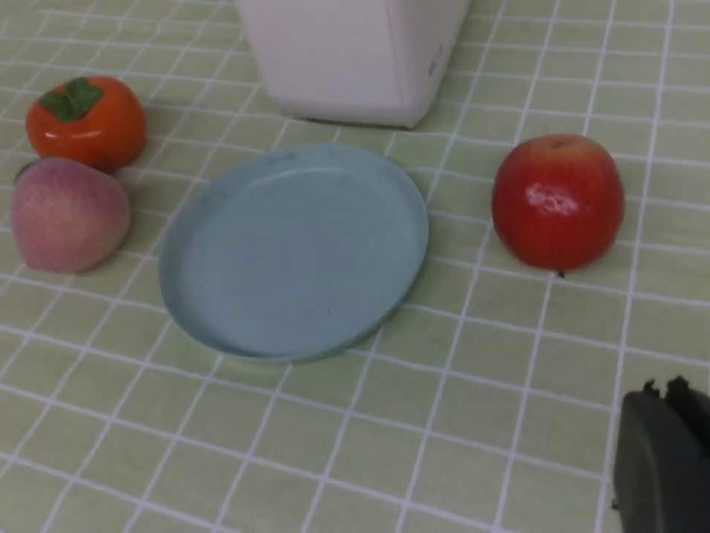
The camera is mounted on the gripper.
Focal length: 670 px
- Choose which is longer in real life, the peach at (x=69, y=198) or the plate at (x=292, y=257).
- the plate
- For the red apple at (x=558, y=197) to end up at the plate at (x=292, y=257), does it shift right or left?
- left
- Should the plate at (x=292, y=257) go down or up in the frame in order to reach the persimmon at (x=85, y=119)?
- up
